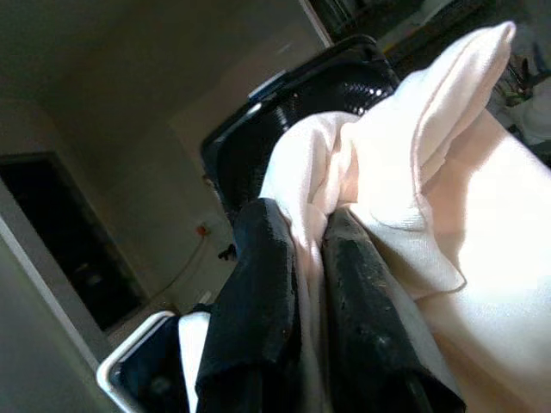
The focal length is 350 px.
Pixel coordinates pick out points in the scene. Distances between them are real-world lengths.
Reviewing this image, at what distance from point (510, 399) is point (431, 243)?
0.04 metres

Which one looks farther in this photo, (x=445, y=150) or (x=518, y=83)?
(x=518, y=83)

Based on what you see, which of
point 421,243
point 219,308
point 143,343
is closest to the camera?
point 219,308

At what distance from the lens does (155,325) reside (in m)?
0.18

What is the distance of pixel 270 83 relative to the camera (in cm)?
77.9

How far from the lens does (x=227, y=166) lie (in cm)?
84.7

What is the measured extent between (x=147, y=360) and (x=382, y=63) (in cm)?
70.0

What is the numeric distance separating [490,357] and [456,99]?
0.06 meters

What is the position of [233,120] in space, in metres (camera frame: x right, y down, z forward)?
(-0.090, -0.194, 0.818)

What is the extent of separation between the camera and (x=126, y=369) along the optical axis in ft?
0.51

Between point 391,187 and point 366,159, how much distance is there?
0.036 feet

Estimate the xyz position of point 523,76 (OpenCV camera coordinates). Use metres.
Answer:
(0.879, -0.439, 1.197)

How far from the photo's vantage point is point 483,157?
9.4 centimetres

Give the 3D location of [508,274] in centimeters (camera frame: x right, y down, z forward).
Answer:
(5.8, 1.8, 8.4)

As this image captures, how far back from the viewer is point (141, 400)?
0.16 meters

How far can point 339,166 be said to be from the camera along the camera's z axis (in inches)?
3.62

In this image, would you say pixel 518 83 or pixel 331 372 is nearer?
pixel 331 372

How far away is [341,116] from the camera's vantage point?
0.10m

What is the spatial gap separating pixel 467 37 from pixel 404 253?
0.05 m

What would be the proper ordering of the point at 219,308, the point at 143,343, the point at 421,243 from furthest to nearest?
the point at 143,343 > the point at 421,243 > the point at 219,308

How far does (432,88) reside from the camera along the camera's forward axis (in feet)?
0.25

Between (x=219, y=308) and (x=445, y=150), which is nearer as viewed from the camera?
(x=219, y=308)

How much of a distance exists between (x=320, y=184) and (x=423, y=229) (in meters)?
0.03
